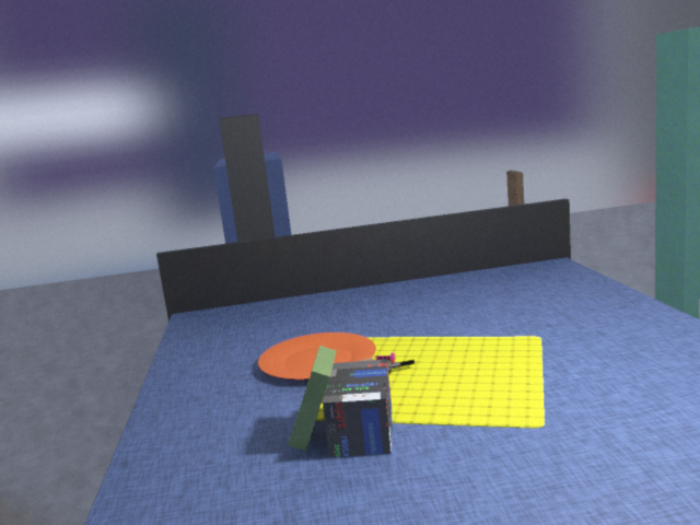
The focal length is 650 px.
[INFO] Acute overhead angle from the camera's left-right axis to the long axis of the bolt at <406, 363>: 13 degrees
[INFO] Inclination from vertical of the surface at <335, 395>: 90 degrees
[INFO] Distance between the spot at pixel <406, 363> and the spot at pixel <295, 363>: 211 millimeters
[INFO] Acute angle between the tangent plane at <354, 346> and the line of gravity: 75 degrees
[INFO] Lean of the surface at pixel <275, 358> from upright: 77 degrees
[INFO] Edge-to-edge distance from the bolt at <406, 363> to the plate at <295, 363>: 32 millimeters
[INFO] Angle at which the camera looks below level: 14 degrees
